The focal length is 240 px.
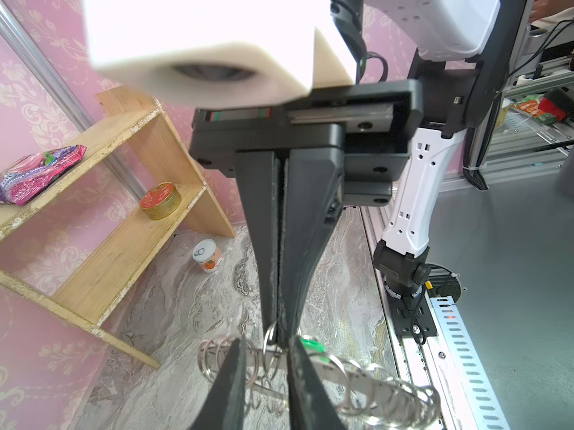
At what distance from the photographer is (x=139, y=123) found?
18.38 inches

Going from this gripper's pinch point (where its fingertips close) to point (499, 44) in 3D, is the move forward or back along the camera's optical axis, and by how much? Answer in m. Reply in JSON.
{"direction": "forward", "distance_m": 0.190}

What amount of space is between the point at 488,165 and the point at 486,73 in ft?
1.759

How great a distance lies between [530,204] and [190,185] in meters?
0.839

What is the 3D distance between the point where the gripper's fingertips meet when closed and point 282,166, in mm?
71

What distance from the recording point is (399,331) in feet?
1.618

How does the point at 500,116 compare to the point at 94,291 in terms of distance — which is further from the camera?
the point at 500,116

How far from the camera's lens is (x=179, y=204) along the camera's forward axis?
0.617 m

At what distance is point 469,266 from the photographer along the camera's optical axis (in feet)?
1.804

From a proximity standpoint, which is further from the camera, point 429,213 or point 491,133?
point 491,133

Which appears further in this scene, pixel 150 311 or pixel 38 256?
pixel 150 311

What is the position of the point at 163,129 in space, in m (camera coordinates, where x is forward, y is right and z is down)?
(0.546, -0.294, -0.190)

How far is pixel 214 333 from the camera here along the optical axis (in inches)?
23.20

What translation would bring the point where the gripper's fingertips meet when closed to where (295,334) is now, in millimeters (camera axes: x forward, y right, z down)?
(12, 12, -1)

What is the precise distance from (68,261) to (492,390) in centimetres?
91.6

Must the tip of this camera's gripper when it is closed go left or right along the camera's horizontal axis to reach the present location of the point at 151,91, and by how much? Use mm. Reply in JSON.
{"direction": "left", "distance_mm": 20}

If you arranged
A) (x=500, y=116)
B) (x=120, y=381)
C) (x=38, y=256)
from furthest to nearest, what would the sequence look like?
(x=500, y=116) > (x=120, y=381) > (x=38, y=256)

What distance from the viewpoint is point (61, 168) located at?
360 mm

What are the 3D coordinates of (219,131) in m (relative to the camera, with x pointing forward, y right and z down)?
(0.107, -0.031, -0.036)

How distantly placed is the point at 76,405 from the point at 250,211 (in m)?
0.800

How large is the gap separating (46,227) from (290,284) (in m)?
0.735

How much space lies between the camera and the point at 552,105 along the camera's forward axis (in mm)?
721

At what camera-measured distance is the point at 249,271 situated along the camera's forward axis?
0.689 meters

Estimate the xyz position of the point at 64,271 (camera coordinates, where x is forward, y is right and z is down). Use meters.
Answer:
(0.569, -0.570, 0.134)

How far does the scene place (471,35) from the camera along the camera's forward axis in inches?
10.23

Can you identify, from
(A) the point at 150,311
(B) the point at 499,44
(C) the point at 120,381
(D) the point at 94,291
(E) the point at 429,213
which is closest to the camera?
(B) the point at 499,44

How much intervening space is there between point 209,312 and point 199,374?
0.136 m
